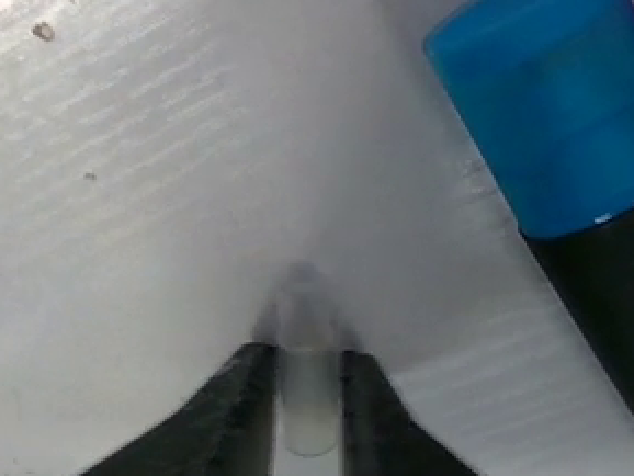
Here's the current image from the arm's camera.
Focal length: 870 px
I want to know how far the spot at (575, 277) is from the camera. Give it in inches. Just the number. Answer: 4.9
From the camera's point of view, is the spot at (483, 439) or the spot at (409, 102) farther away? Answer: spot at (483, 439)
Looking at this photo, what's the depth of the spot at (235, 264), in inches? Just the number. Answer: 5.6
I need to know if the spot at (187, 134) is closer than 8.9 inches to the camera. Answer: Yes.
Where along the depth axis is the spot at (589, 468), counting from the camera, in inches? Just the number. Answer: 6.3
